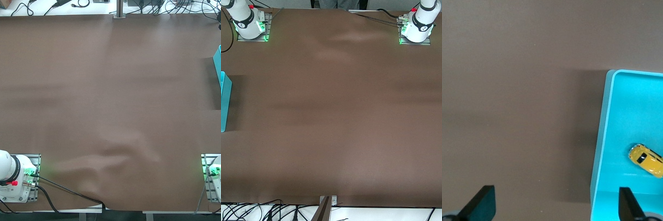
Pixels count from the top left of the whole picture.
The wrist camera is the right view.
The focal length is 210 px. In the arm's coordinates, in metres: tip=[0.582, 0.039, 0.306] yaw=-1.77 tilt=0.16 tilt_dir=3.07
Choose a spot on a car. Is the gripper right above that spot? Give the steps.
Car: pixel (649, 161)
Going straight down, the gripper lands at: (563, 103)
Gap right in the picture ≈ 0.192 m
Gap up in the picture ≈ -0.129 m
Picture right, in the arm's axes = (cos(yaw), sin(yaw)) = (cos(-1.77), sin(-1.77)) = (-0.198, -0.980)
Picture up, in the arm's axes = (-sin(yaw), cos(yaw)) = (0.980, -0.198)
Move = gap right · picture right + gap up · picture up = 0.192 · (-0.198, -0.980) + (-0.129) · (0.980, -0.198) = (-0.164, -0.163) m
New position = tip + move = (0.582, 0.039) + (-0.164, -0.163) = (0.418, -0.124) m
Length of the move = √((-0.164)² + (-0.163)²) = 0.231 m
Lined up (within 0.02 m)? 0.231 ≥ 0.02, so no
